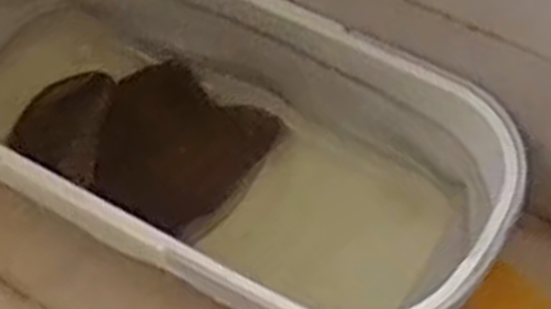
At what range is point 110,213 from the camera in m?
0.723

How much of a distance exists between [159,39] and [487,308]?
15.03 inches

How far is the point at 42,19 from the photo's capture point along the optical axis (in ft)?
3.028

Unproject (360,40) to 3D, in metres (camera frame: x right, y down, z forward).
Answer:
(0.069, -0.093, 0.815)

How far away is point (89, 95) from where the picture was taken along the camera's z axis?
0.922 meters

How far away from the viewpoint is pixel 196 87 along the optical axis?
0.904 meters

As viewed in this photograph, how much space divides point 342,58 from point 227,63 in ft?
0.412

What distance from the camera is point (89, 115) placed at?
2.985ft

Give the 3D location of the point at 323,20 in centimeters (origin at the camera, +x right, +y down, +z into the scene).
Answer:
(4.0, -11.1, 82.5)

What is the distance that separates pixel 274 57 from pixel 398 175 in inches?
5.93

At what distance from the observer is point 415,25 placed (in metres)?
0.786

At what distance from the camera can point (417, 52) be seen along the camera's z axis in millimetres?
801

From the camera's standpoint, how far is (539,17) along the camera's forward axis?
0.716 m

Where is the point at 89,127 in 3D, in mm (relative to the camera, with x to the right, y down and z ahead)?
(-168, -24, 907)

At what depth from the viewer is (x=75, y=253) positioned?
34.03 inches
